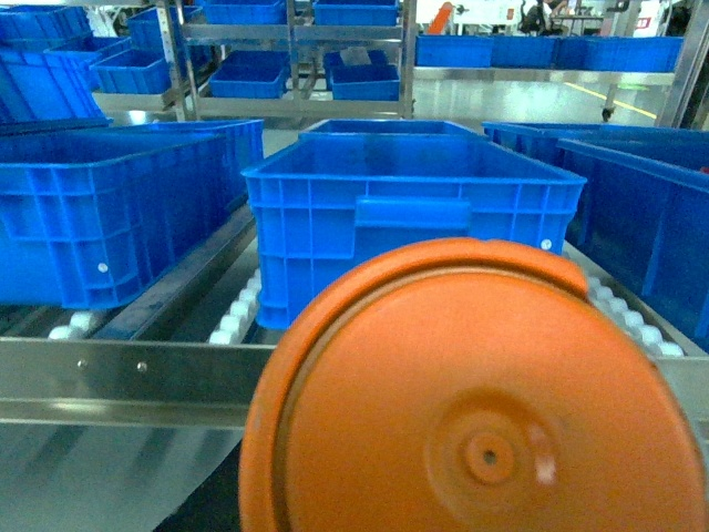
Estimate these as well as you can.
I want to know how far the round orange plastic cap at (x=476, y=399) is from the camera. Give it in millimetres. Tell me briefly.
The range from the camera to the round orange plastic cap at (x=476, y=399) is 90 millimetres.
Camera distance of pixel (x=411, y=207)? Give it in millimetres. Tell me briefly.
Seen from the camera, pixel (x=411, y=207) lies at a depth of 395 millimetres.
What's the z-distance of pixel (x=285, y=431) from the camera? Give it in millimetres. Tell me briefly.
Pixel (x=285, y=431) sits 92 millimetres from the camera.
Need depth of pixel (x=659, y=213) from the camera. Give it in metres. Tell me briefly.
Pixel (x=659, y=213) has a depth from the camera of 0.511 metres.
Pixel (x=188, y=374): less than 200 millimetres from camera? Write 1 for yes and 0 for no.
0
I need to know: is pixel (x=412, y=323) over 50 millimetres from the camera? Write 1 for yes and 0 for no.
1
